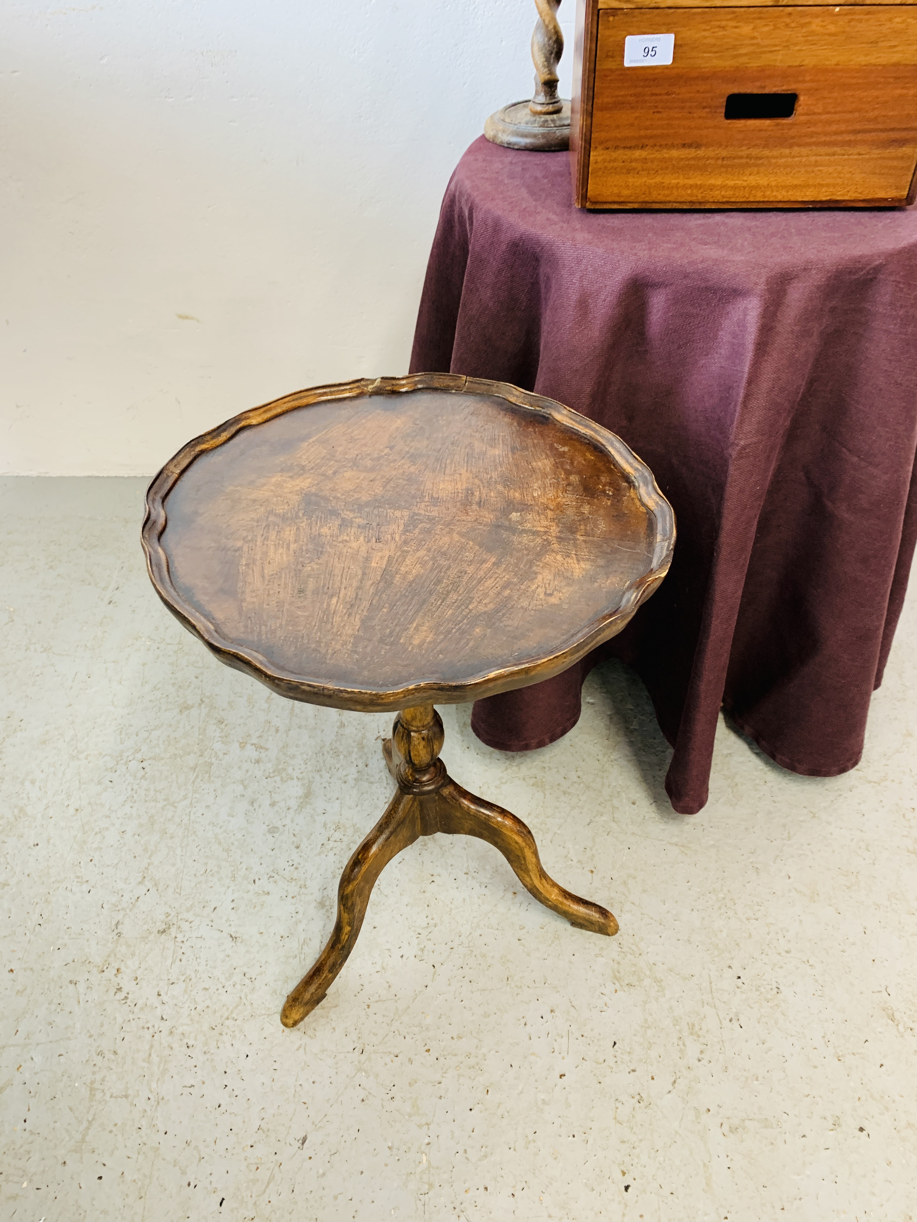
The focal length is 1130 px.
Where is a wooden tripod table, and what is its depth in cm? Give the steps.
Position in the image: (407, 579)
Opposite edges: (354, 384), (579, 926)
Span in pixels = √((579 − 354)² + (926 − 384)²) = 587 px
Physical span ≈ 57.6 cm
Distance = focal length × physical span / span in pixels = 1130 × 57.6 / 587 = 110.9 cm
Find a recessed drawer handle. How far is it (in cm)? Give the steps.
Position in the image: (760, 105)
Opposite edges: (727, 106), (795, 104)
Span in pixels = √((795 − 727)² + (106 − 104)²) = 68 px
Physical span ≈ 7.4 cm
Distance = focal length × physical span / span in pixels = 1130 × 7.4 / 68 = 123.0 cm
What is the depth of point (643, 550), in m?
1.065
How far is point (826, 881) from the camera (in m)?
1.486
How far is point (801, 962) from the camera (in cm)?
140.1
